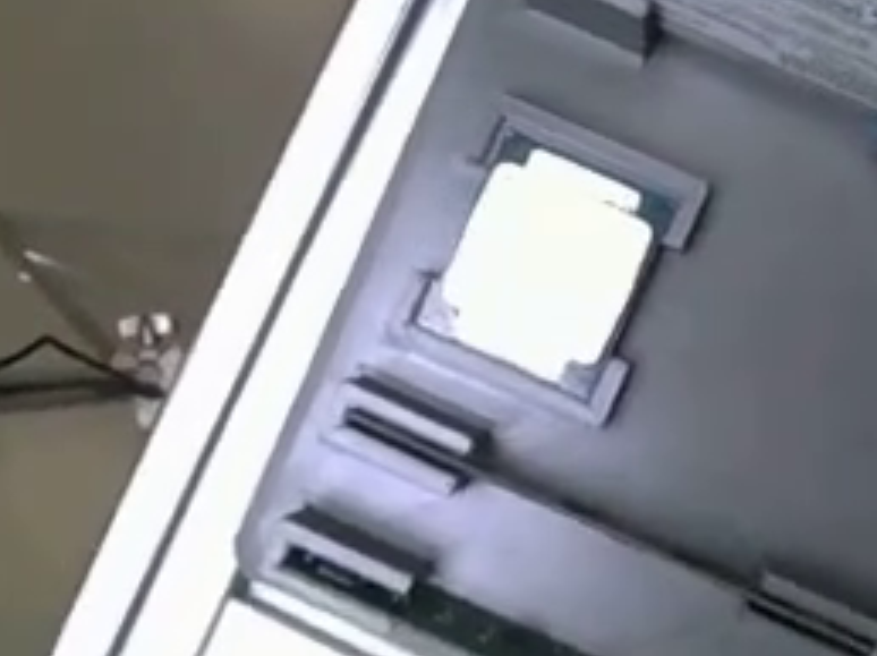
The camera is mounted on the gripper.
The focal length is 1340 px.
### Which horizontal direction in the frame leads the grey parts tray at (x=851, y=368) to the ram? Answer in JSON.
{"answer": "left"}

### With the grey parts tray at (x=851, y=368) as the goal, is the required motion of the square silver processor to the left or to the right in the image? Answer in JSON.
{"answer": "right"}

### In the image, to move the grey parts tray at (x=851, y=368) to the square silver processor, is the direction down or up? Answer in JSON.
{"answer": "up"}

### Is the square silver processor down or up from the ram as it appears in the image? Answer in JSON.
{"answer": "up"}

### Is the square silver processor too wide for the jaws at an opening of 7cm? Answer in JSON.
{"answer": false}

